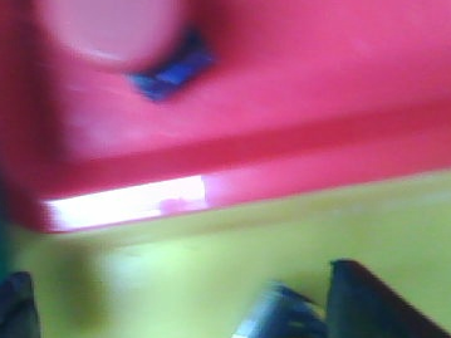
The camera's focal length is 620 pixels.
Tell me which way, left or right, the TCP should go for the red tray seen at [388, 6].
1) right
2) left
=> 1) right
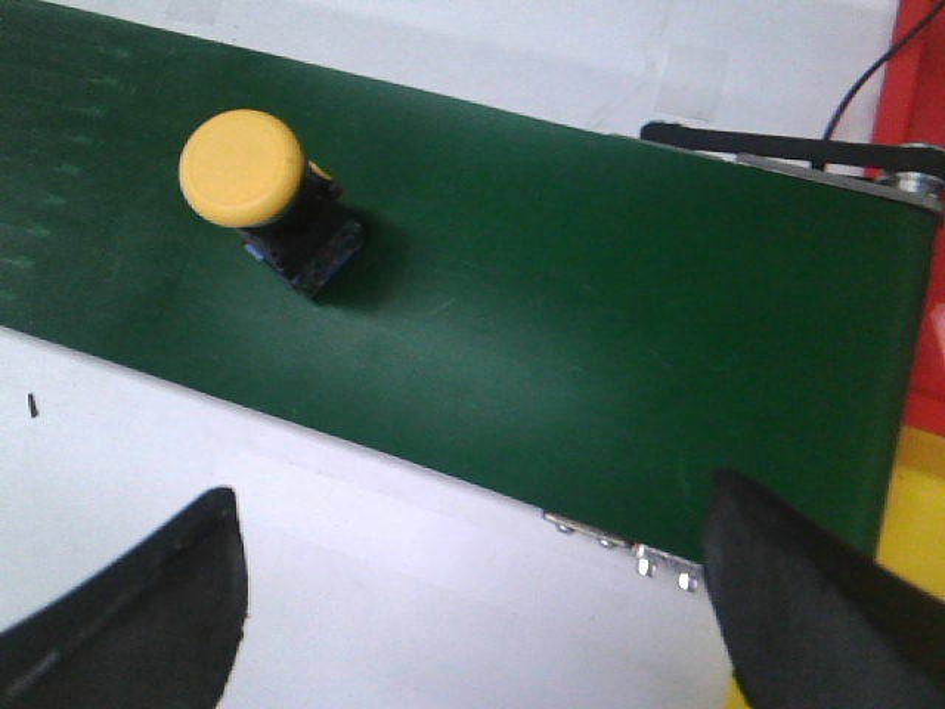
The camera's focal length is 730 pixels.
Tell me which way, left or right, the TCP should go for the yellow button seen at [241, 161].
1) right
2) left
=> 2) left
